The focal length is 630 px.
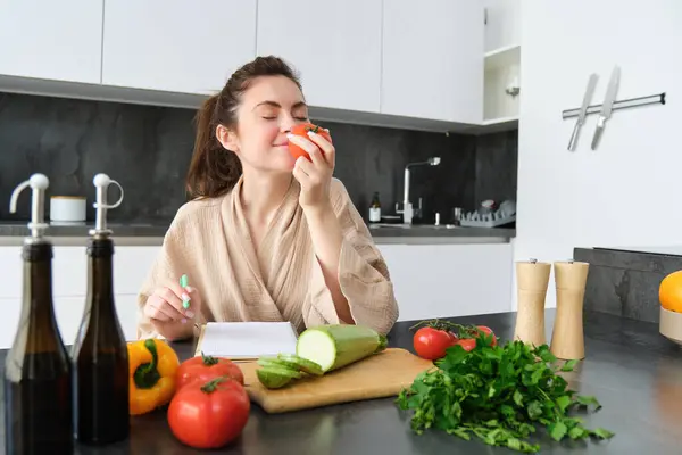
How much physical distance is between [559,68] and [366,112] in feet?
3.14

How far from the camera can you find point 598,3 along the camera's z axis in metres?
2.81

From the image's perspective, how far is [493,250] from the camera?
3.31 meters

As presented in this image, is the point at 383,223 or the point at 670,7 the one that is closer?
the point at 670,7

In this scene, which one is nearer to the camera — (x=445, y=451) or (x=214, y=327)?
(x=445, y=451)

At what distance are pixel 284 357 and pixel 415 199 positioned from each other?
3.04m

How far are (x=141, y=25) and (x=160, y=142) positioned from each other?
66cm

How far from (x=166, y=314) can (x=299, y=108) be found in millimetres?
725

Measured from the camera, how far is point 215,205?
1700 millimetres

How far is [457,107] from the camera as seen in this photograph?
3.48 meters

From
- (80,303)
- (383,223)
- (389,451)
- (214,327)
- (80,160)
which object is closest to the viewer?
(389,451)

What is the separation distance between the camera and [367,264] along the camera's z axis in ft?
4.64

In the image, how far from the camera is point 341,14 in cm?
310

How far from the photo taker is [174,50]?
107 inches

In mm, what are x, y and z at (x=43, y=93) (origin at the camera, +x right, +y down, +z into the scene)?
(-1361, -612, 2881)

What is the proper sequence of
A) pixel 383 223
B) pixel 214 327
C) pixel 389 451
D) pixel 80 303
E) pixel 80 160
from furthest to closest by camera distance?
1. pixel 383 223
2. pixel 80 160
3. pixel 80 303
4. pixel 214 327
5. pixel 389 451

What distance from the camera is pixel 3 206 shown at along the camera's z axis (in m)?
2.84

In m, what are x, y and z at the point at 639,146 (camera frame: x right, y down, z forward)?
(1.24, -0.34, 2.62)

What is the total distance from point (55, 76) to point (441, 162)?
7.45ft

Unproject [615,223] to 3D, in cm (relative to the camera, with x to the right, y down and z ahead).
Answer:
(119, -2, 273)

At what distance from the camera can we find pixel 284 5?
9.67 ft

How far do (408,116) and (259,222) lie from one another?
6.07 ft

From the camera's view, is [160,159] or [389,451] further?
[160,159]
